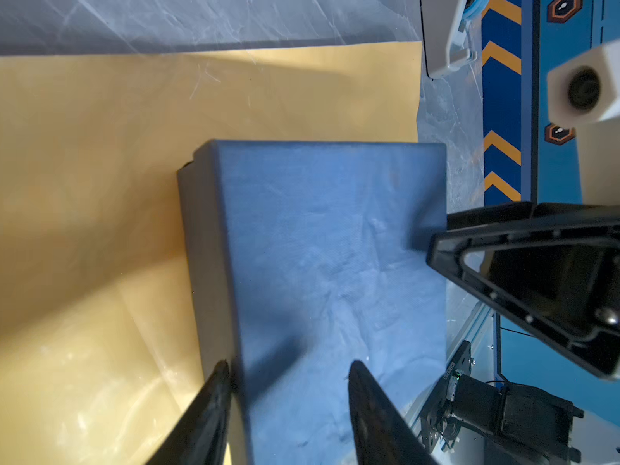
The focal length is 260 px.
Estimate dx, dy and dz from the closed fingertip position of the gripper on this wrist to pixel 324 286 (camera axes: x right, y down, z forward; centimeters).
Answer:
(1.3, -2.9, 1.0)

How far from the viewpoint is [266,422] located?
92mm

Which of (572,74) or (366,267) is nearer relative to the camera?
(366,267)

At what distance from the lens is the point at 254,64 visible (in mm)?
166

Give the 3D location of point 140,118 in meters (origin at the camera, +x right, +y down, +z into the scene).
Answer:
(-0.084, -0.053, 0.123)

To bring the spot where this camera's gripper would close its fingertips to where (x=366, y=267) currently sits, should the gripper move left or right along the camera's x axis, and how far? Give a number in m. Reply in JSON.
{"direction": "right", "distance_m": 0.033}

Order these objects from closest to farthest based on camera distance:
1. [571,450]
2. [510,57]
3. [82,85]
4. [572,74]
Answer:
[82,85]
[572,74]
[571,450]
[510,57]

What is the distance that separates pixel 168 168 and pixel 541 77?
0.690m

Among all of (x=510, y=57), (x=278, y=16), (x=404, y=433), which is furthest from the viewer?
(x=510, y=57)

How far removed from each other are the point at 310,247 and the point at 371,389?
0.047m

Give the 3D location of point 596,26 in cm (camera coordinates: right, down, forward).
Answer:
(47.9, -32.4, 47.0)

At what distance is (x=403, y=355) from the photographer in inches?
5.64

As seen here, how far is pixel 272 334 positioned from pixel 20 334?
10.4cm

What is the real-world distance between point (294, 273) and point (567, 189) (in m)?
0.682

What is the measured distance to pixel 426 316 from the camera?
154 mm

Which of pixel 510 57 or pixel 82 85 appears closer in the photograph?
pixel 82 85

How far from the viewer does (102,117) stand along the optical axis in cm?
11.2

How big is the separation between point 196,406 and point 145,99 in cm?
13.0

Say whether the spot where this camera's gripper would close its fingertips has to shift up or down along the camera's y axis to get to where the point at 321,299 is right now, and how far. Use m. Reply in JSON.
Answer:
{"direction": "up", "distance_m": 0.025}

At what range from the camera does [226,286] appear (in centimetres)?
8.3

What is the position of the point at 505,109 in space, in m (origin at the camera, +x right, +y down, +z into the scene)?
(0.404, -0.239, 0.570)

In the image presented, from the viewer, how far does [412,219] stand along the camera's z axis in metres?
0.140

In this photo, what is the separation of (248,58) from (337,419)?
0.632ft

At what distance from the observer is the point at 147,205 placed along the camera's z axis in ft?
0.416

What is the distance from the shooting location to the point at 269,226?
87 millimetres

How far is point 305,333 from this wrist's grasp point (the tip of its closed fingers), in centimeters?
1.6

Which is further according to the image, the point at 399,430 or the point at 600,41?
the point at 600,41
